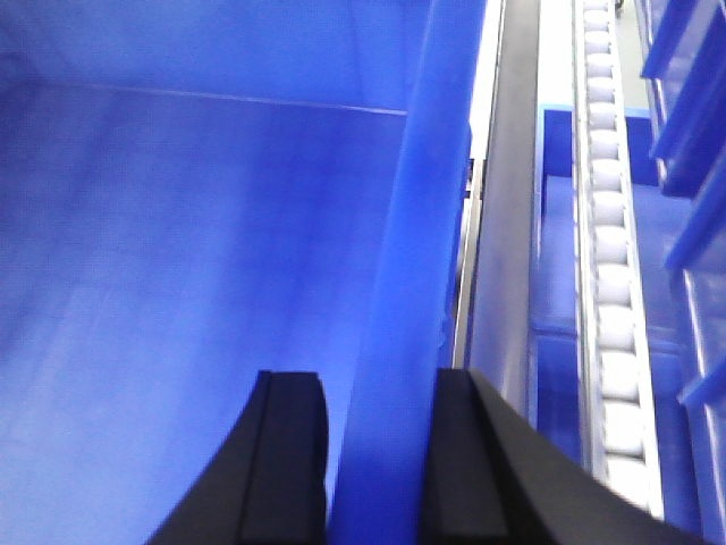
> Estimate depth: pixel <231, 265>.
291 mm
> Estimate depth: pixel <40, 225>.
332 mm
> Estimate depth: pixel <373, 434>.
94 mm
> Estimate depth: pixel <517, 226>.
383 mm
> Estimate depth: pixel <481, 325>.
343 mm
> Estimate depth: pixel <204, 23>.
314 mm
